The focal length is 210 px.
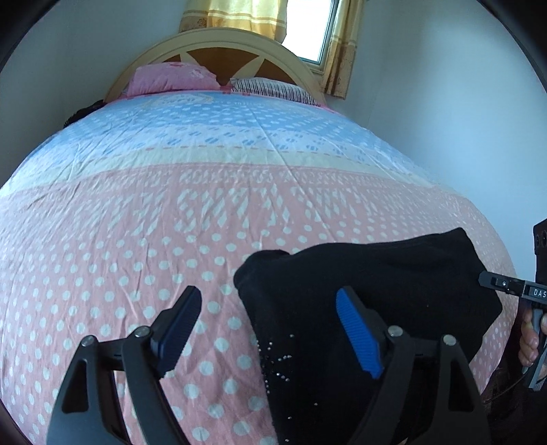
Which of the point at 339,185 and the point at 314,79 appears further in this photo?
the point at 314,79

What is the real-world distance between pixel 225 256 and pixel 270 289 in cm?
6.6

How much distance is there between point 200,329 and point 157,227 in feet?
0.381

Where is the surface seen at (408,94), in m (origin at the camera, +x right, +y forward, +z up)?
(1.295, 1.247, 1.264)

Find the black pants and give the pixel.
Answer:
(392, 284)

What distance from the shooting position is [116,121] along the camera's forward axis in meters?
0.466

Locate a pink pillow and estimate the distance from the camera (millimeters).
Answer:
[170, 79], 881 millimeters

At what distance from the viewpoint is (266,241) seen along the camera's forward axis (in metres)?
0.206

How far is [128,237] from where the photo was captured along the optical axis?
0.573 ft

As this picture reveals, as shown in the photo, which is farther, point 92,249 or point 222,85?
point 222,85

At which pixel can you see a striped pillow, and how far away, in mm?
[273, 87], 1186 mm

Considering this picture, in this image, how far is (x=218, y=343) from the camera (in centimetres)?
12.5

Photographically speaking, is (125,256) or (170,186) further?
(170,186)

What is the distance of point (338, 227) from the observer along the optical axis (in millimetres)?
239

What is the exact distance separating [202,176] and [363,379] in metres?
0.284

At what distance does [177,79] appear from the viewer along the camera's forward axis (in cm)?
90.0

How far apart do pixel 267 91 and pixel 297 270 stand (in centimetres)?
141.9

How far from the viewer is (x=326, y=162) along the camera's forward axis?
39.3 cm

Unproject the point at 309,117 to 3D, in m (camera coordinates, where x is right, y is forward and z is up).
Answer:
(0.186, 0.783, 0.500)

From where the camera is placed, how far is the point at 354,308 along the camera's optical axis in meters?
0.088

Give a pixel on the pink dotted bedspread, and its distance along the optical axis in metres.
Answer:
[136,239], 0.175 metres
